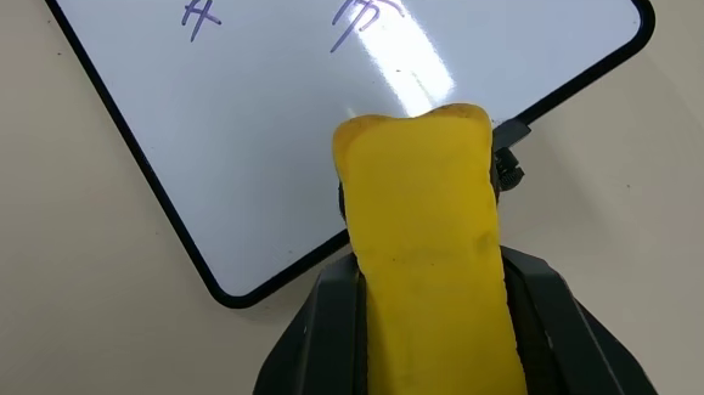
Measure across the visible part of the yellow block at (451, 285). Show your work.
Physical size ≈ 2.2 cm
Endpoints: (367, 297), (503, 279)
Size in pixels = √((503 − 367)² + (297 − 279)²) = 137 px
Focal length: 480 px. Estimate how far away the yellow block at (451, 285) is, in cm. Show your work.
Distance from the camera = focal length × physical size / size in pixels = 480 × 2.2 / 137 = 7.7 cm
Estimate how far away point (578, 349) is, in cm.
6.4
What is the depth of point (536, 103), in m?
0.16
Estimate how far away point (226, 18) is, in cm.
19.4
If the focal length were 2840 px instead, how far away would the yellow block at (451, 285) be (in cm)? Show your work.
Distance from the camera = focal length × physical size / size in pixels = 2840 × 2.2 / 137 = 45.6 cm
